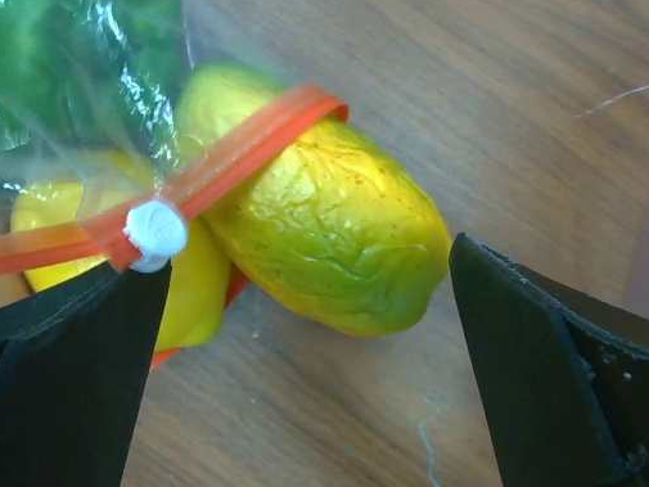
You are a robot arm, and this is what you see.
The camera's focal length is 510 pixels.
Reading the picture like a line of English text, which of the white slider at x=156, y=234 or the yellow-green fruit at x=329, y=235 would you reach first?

the white slider

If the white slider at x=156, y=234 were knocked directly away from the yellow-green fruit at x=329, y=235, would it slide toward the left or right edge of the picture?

left

